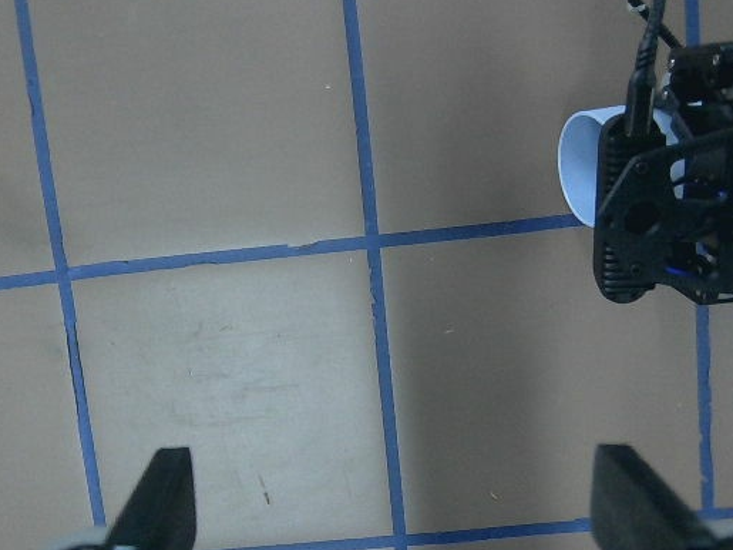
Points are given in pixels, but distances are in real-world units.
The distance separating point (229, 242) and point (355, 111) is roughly thirteen centimetres.
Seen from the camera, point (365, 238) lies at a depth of fifty centimetres.
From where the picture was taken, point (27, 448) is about fifty-two centimetres away.
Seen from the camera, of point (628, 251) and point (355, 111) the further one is point (355, 111).
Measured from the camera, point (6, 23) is forty-nine centimetres away.
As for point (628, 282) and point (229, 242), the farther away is point (229, 242).
